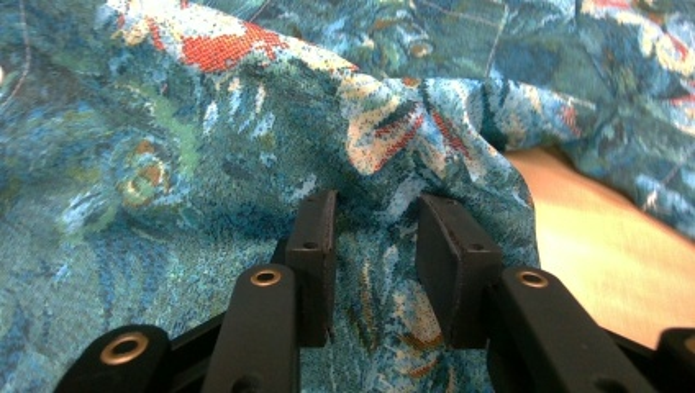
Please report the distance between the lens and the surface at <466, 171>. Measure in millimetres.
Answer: 90
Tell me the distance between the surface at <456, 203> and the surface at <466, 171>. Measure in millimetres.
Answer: 9
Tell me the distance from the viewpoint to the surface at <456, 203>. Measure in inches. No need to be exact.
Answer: 3
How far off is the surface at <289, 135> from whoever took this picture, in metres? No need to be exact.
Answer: 0.09
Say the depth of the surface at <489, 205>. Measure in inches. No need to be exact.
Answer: 3
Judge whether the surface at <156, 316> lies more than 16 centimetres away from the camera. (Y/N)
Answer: N
